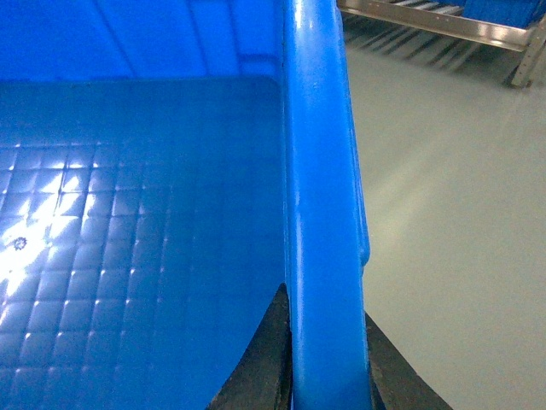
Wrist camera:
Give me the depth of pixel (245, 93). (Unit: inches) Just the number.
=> 11
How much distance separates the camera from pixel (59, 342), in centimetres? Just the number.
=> 22
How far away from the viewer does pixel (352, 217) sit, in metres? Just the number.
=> 0.08
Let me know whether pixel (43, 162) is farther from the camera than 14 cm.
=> Yes.
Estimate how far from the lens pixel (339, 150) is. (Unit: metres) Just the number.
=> 0.09
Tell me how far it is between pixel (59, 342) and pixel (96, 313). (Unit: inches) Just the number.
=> 1
